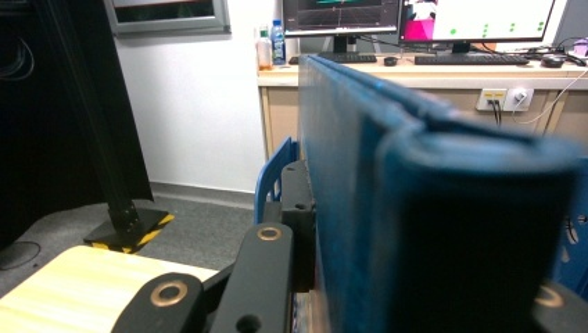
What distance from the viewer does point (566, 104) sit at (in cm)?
112.2

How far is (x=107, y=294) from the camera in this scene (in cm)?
45.7

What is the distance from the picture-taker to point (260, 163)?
62.61 inches

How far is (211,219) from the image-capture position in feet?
5.310

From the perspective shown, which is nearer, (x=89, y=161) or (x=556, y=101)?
(x=556, y=101)

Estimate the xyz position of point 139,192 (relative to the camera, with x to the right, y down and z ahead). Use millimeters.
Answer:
(-793, 132, 1549)

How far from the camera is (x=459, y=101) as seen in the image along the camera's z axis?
3.963 ft

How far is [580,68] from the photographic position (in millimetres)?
1094

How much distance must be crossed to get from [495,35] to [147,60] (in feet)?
5.424

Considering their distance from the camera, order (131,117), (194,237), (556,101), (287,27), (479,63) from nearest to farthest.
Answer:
1. (556,101)
2. (479,63)
3. (131,117)
4. (194,237)
5. (287,27)

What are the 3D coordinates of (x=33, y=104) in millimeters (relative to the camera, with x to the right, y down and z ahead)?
(-1085, -259, 1252)

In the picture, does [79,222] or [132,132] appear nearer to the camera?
[132,132]

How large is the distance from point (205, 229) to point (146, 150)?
0.631 metres

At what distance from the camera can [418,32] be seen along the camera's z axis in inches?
58.30

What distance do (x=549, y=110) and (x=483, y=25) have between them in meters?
0.498

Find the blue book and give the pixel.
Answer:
(361, 172)

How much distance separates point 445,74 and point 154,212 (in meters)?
1.610

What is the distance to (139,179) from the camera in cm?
151.3
